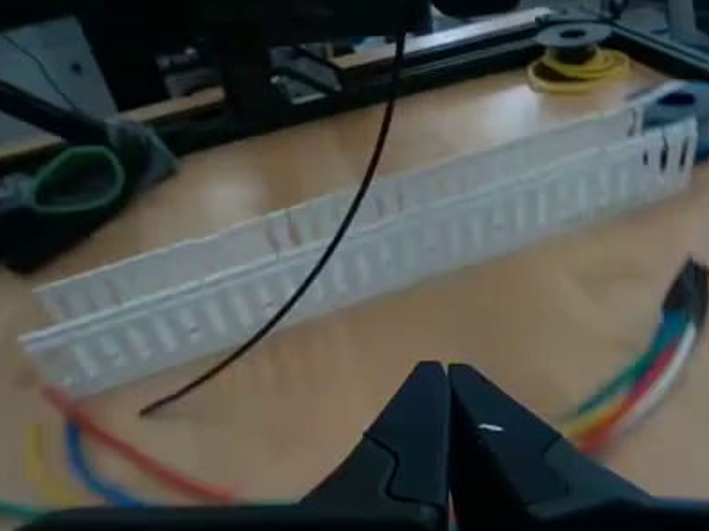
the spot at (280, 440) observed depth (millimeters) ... 283
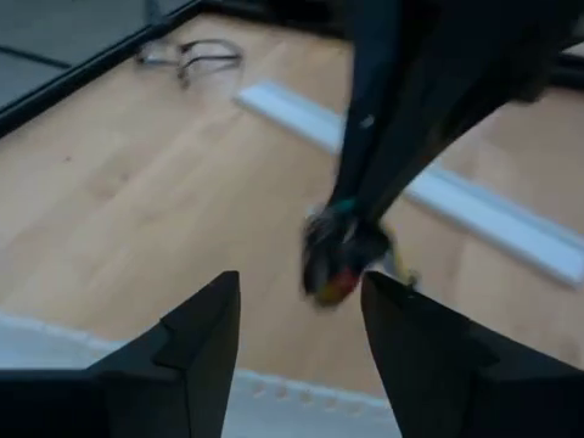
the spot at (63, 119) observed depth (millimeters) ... 435
